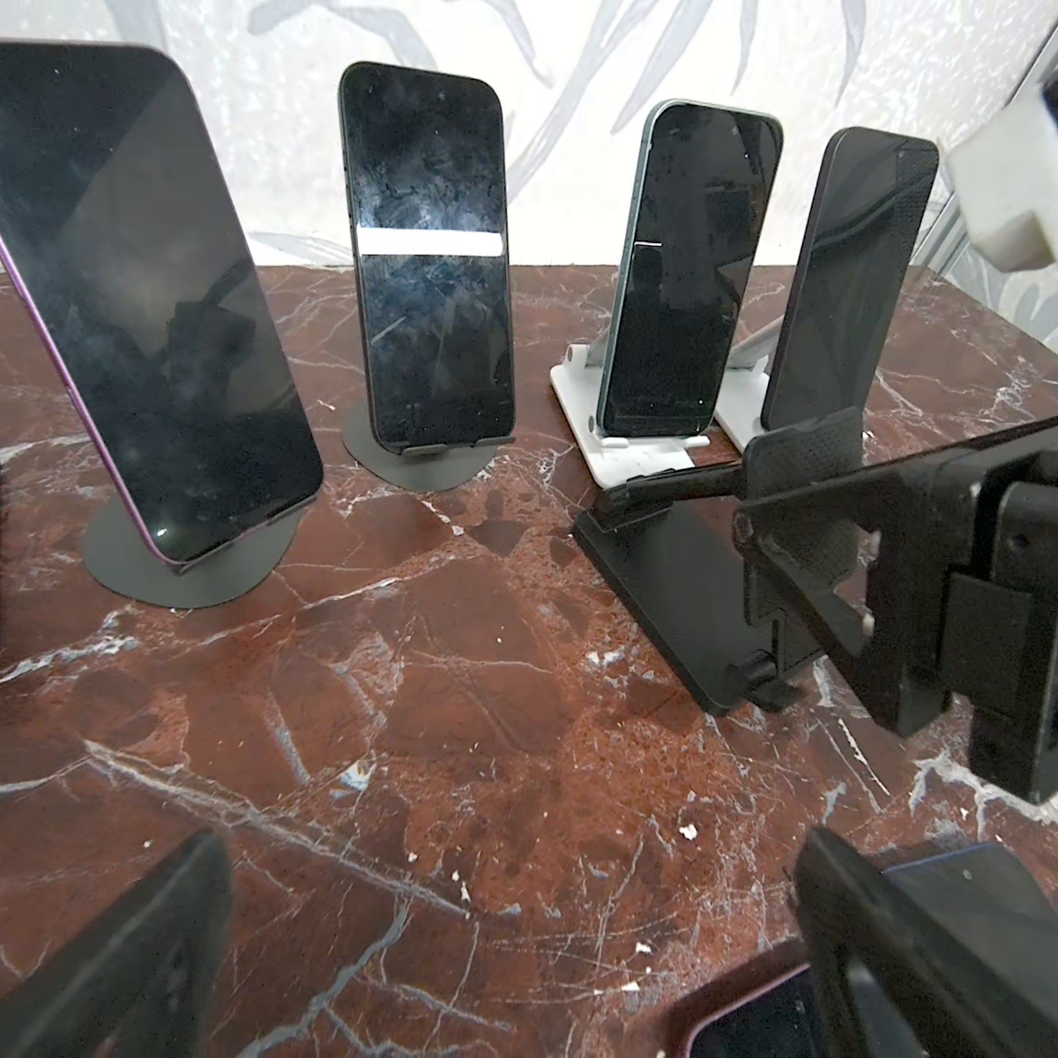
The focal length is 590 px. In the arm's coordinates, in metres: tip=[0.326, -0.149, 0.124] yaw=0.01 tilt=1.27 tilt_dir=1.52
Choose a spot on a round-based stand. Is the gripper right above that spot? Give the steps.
Round-based stand: at (220, 578)
Going straight down, the gripper lands at: (445, 1005)
Gap right in the picture ≈ -0.108 m
Gap up in the picture ≈ 0.134 m
Picture right, in the arm's axes = (cos(yaw), sin(yaw)) = (cos(0.01), sin(0.01)) = (1.000, 0.010)
Picture up, in the arm's axes = (-sin(yaw), cos(yaw)) = (-0.010, 1.000)
Move = gap right × picture right + gap up × picture up = -0.108 × (1.000, 0.010) + 0.134 × (-0.010, 1.000) = (-0.109, 0.133) m
New position = tip + move = (0.326, -0.149) + (-0.109, 0.133) = (0.217, -0.016) m
Length of the move = √((-0.109)² + 0.133²) = 0.172 m
Lined up (within 0.02 m)? 0.172 ≥ 0.02, so no
